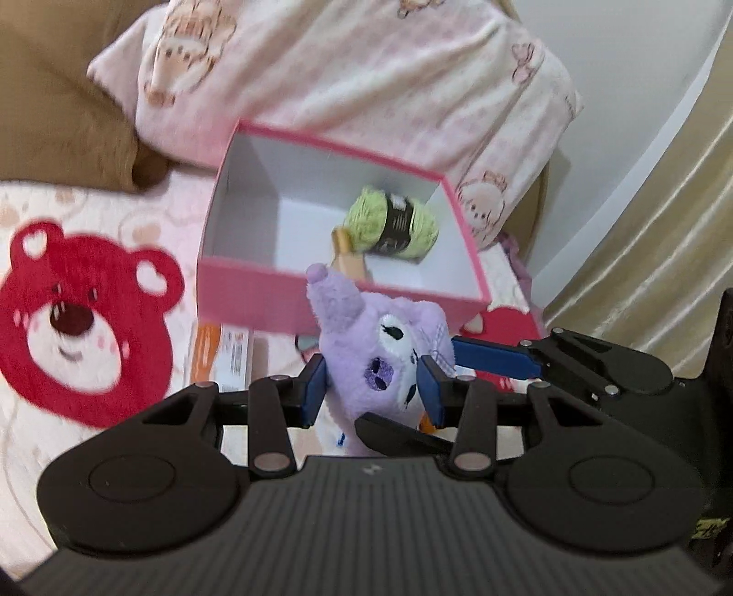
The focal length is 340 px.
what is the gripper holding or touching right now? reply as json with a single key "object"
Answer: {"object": "purple plush toy"}
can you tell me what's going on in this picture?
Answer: a black gripper is at a purple plush toy in front of an open pink box with green yarn inside, all on a bed with bear-print bedding.
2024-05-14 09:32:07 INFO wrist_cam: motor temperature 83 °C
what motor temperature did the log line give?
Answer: 83 °c
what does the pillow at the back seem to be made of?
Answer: it looks like it's covered in soft printed fabric.
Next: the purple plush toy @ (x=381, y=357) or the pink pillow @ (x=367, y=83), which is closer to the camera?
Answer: purple plush toy
